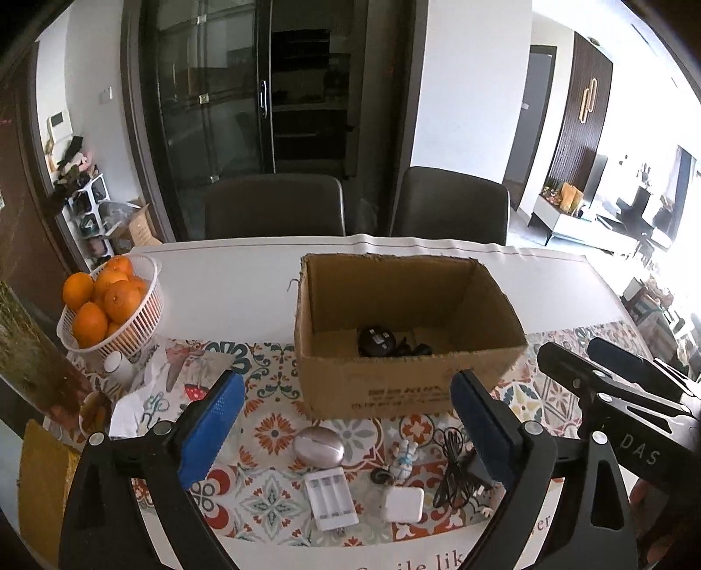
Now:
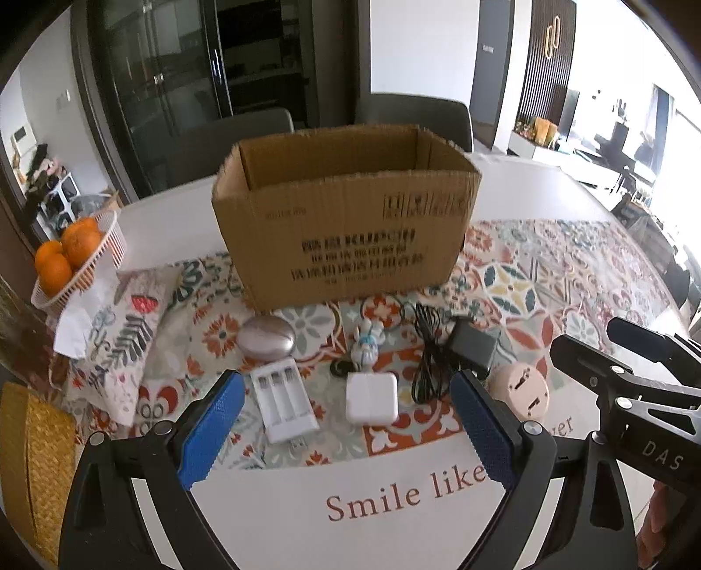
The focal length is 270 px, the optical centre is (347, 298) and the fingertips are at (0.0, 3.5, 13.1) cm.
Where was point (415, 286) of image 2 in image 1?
[447, 409]
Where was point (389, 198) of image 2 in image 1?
[450, 368]
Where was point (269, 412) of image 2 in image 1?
[318, 506]
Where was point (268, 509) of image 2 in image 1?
out of view
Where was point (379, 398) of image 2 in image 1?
[410, 507]
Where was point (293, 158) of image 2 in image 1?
[358, 279]
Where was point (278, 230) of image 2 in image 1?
[355, 386]
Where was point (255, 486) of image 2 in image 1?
[299, 558]
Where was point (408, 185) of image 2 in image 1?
[470, 363]
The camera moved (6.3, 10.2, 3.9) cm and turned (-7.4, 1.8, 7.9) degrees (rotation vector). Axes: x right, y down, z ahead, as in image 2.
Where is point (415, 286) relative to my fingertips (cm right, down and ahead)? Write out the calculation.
In image 1: (447, 409)
Lens distortion: too large to triangulate
Estimated depth ≈ 30.6 cm
Right of the camera ≈ 7.9 cm
Down from the camera ≈ -1.3 cm
Offset = (right, down, depth) − fingertips = (7.9, -1.3, 30.6) − (0.0, 3.5, 13.1) = (7.9, -4.8, 17.5) cm
Is that point where the fingertips would close? no
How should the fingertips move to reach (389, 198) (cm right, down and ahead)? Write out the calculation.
In image 1: (450, 368)
Lens distortion: too large to triangulate
Estimated depth ≈ 20.1 cm
Right of the camera ≈ 3.3 cm
Down from the camera ≈ -7.9 cm
Offset = (right, down, depth) − fingertips = (3.3, -7.9, 20.1) − (0.0, 3.5, 13.1) = (3.3, -11.4, 7.0) cm
Is that point where the fingertips would close? no
